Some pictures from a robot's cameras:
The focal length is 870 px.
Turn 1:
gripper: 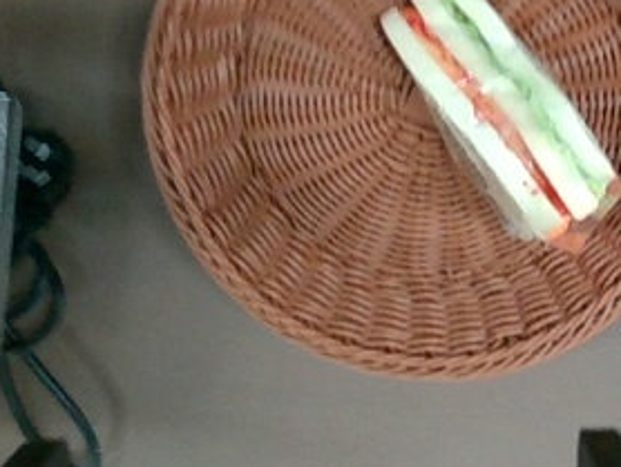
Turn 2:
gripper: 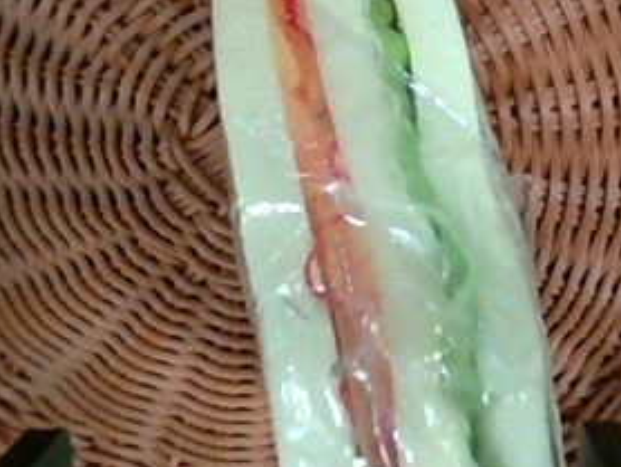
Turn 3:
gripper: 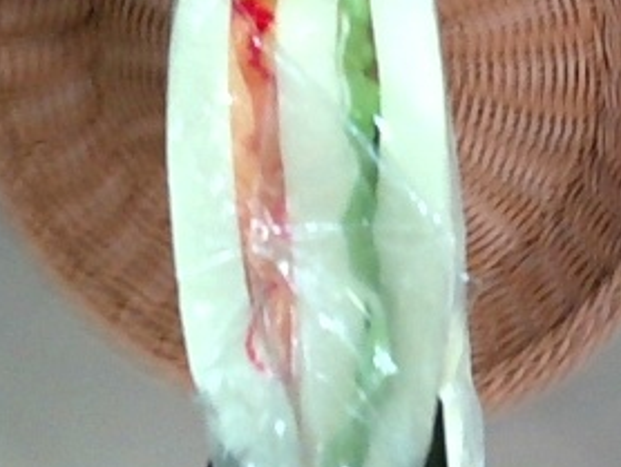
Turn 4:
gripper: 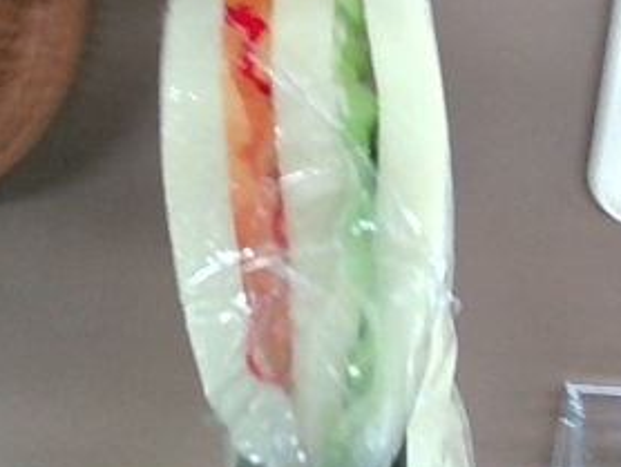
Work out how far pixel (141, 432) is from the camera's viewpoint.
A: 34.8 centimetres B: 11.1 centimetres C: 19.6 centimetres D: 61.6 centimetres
D
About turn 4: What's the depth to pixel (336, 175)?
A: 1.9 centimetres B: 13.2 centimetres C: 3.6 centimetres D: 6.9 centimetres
B
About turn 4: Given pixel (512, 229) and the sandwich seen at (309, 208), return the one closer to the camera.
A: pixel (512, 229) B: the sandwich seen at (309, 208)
B
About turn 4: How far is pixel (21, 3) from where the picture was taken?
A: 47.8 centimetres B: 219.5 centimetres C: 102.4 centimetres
A
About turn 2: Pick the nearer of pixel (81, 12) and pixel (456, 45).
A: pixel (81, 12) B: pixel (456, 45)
B
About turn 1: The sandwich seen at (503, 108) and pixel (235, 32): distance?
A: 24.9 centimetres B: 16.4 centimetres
B
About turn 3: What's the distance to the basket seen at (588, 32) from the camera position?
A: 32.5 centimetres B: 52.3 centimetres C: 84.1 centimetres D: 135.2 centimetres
A
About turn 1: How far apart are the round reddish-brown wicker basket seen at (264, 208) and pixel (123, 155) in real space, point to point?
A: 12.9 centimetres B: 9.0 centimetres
B
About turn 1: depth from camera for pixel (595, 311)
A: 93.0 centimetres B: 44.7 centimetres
B
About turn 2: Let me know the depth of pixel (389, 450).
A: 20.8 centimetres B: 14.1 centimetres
B
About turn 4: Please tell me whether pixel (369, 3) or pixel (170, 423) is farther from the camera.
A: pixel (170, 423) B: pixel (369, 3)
A
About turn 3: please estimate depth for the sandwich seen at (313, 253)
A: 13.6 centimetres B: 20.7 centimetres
A
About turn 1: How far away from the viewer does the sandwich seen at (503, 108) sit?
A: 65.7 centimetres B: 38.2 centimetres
B
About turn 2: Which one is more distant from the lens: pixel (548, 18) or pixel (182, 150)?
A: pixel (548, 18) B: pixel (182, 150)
B
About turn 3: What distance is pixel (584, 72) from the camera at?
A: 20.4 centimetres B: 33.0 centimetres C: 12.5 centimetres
B
